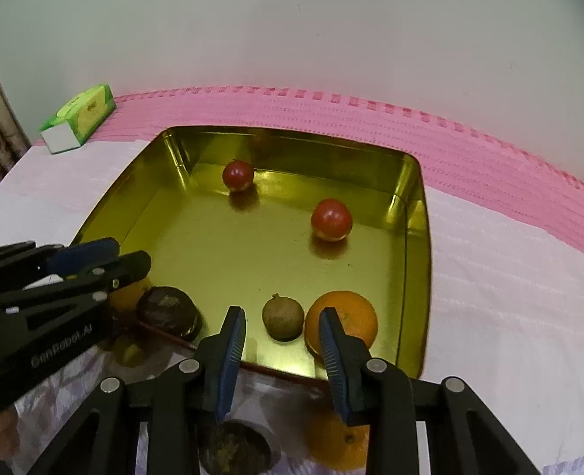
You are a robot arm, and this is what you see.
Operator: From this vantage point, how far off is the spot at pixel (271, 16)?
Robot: roughly 11.1 in
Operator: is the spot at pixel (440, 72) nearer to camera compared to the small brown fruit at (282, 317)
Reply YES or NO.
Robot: NO
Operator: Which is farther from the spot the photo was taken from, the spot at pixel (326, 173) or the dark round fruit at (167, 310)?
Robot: the spot at pixel (326, 173)
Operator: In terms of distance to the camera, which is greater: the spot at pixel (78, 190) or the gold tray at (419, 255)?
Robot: the spot at pixel (78, 190)
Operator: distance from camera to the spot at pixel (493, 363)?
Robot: roughly 5.5 in
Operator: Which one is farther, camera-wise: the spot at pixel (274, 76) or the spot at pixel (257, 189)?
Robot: the spot at pixel (274, 76)
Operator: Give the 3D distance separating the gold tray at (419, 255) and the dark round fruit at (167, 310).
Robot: roughly 6.3 in
